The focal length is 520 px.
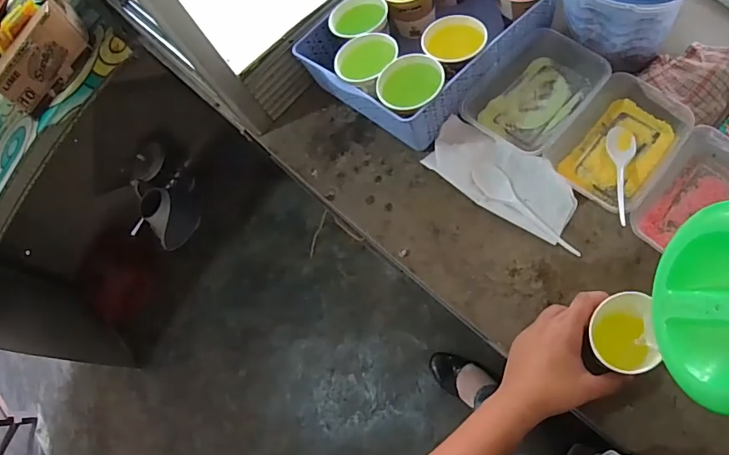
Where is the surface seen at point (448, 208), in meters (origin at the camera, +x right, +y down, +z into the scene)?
(0.097, -0.022, 0.591)

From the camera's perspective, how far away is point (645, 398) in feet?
1.467

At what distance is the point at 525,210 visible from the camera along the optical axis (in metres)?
0.557

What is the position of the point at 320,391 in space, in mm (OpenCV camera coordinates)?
(-152, 500, 1550)

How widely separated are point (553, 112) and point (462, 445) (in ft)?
1.358

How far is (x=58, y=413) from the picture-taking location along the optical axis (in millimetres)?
2023

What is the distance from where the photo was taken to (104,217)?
1930 mm

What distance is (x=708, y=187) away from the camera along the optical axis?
504mm

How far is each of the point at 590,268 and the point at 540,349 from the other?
0.135 m

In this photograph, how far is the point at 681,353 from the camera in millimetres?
311

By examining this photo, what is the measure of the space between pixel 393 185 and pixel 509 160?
141mm

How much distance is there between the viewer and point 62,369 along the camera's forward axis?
206.4 centimetres

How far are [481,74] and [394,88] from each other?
11.4 centimetres

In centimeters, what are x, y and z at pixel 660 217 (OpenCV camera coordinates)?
(33.0, -2.1, 51.2)

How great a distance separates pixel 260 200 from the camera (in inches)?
74.40

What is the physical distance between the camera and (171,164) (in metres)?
1.991

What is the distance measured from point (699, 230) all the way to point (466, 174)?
29.8cm
